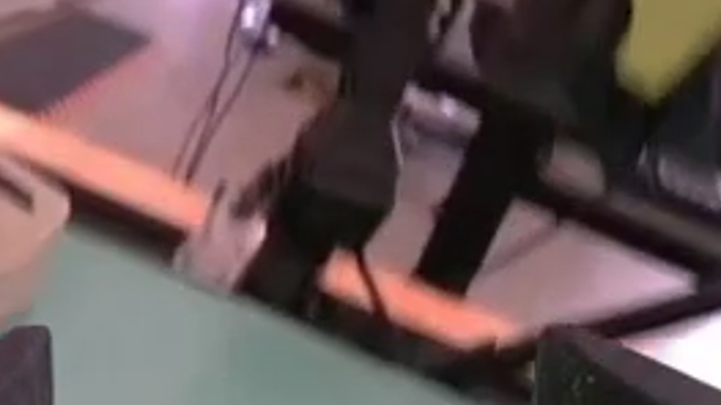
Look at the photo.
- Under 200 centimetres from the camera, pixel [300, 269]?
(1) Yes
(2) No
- 1
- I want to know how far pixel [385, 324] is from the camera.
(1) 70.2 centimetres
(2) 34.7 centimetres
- 1
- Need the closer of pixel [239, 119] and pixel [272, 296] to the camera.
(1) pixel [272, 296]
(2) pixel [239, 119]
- 1
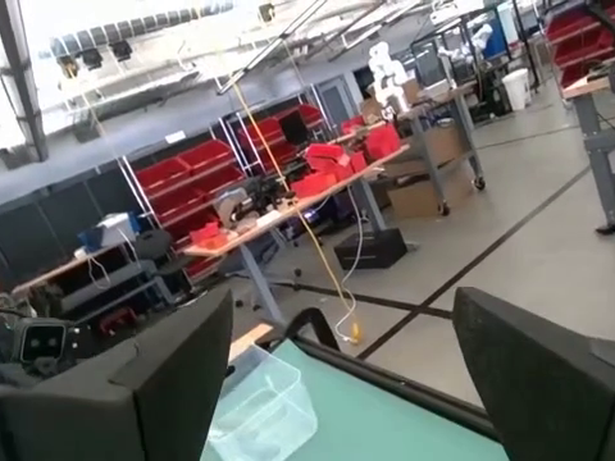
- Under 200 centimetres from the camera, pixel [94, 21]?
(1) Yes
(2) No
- 2
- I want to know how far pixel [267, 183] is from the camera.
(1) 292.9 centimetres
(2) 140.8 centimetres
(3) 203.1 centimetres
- 1
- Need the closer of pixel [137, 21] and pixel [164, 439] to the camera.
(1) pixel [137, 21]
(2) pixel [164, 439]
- 2
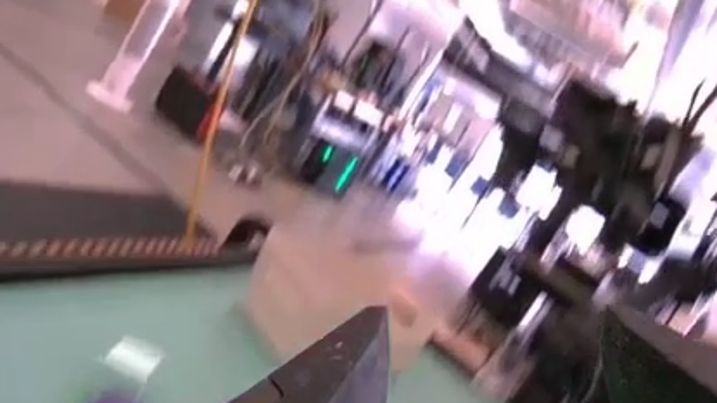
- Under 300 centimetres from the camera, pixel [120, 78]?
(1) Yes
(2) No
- 2
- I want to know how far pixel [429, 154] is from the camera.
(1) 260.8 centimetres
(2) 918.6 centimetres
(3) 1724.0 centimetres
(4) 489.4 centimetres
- 4
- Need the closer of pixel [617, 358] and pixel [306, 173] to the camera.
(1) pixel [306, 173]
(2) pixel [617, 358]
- 2
